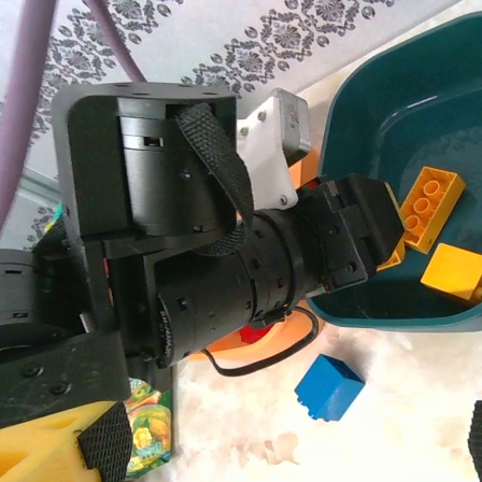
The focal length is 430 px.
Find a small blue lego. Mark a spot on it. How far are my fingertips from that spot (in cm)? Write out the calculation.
Where the fingertips would meet: pixel (302, 422), depth: about 9.3 cm
Small blue lego: pixel (328, 387), depth: about 32.4 cm
Forward = object depth - fingertip depth = 32.4 - 9.3 = 23.1 cm
Right of the fingertips: about 2.2 cm
Down from the fingertips: about 6.0 cm
Total distance = sqrt(forward^2 + right^2 + down^2) = sqrt(23.1^2 + 2.2^2 + 6.0^2) = 24.0 cm
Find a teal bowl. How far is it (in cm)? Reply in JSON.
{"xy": [439, 101], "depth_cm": 38.7}
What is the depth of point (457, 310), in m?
0.308
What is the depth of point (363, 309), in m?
0.354
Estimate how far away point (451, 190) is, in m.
0.327
